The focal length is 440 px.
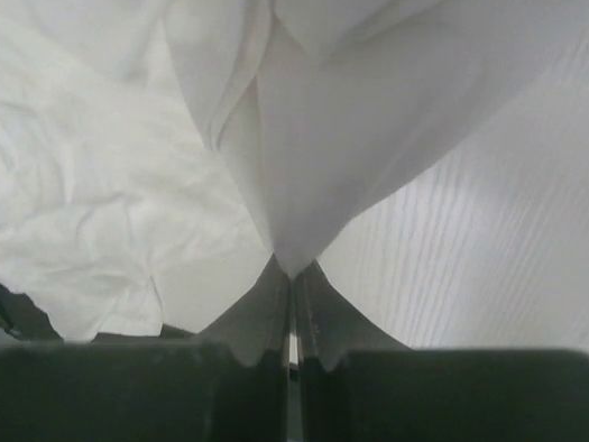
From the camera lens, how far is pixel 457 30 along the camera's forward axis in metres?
0.165

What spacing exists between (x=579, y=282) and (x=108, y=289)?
0.310 metres

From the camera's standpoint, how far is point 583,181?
0.543ft

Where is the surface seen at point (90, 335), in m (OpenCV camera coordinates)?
(-0.184, 0.104, 0.394)

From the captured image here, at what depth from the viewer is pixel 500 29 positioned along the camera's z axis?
15.9cm

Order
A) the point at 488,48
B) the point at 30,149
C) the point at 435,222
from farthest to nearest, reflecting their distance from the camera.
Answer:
the point at 30,149 → the point at 435,222 → the point at 488,48

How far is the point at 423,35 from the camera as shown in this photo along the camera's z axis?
0.169 meters

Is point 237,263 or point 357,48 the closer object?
point 357,48

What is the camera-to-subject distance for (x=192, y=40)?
0.653 feet

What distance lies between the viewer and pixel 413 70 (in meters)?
0.176

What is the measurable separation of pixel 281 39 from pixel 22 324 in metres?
0.461

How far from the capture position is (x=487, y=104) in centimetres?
17.4

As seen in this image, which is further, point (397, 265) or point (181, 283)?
point (181, 283)

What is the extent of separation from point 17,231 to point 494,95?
1.119 ft

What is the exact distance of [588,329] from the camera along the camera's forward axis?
0.216 meters

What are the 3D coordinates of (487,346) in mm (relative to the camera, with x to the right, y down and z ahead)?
(110, 71, 250)

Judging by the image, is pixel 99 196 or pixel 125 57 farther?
pixel 99 196

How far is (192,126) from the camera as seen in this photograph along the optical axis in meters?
0.230

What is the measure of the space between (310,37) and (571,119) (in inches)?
4.09

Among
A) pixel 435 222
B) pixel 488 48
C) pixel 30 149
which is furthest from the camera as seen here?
pixel 30 149

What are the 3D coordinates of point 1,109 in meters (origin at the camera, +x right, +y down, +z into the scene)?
(-0.178, -0.068, 0.261)

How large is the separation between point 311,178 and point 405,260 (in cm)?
6.6

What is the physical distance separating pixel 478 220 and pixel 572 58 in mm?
73
